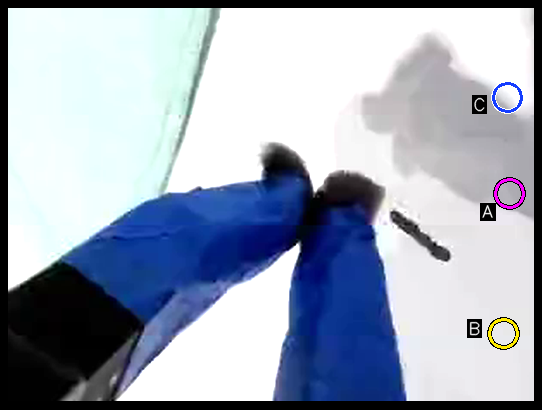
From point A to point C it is 2 cm.
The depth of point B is 18 cm.
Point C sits 17 cm from the camera.
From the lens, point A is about 17 cm away.
